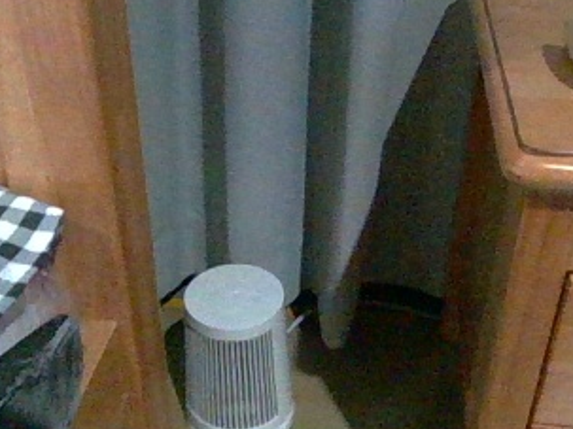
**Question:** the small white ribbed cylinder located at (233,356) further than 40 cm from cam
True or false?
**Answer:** true

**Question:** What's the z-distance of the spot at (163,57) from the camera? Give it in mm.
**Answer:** 855

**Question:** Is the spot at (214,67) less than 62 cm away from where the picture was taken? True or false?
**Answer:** false

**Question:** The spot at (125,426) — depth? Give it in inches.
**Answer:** 19.0

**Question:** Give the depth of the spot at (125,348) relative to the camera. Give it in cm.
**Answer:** 46.2

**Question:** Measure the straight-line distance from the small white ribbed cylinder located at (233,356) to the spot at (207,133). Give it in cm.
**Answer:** 27.6

